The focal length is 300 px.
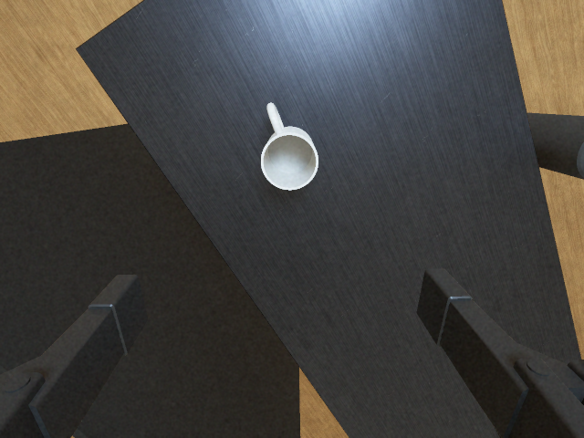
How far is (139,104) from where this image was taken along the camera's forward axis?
416 millimetres

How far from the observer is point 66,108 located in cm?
106.7

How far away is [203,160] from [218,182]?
0.129 ft

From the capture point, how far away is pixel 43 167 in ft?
2.112

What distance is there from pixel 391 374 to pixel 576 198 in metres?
1.167

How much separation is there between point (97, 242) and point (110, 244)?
0.037 meters

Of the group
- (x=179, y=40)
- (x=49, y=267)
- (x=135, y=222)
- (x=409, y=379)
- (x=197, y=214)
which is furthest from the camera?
(x=135, y=222)

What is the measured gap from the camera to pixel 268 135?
43.1 centimetres

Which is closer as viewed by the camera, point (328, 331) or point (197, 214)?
point (197, 214)

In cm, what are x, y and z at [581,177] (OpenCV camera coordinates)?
(42.9, -6.1, 43.7)

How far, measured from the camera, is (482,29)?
380mm

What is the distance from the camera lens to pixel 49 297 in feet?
1.756

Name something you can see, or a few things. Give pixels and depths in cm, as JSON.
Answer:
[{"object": "mug", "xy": [288, 155], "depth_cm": 43.7}]

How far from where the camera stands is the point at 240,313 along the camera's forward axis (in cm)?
115.4

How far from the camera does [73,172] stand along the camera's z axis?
714 mm

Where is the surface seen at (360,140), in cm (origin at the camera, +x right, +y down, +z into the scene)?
(10.1, -11.5, 43.2)

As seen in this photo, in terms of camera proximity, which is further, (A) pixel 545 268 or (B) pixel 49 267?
(B) pixel 49 267

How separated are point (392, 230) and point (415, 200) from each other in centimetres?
6.0
